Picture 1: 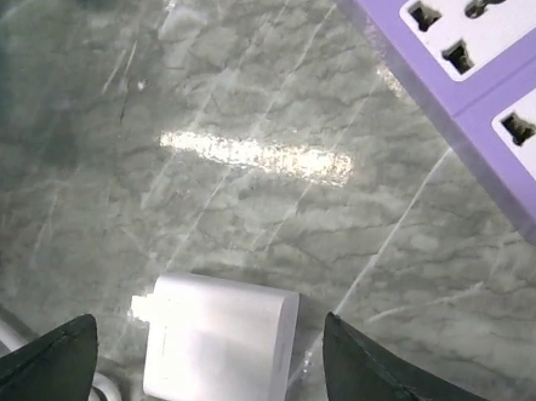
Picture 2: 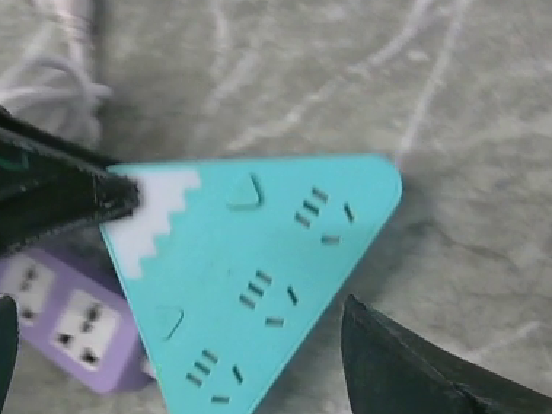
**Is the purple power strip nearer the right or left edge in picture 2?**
left

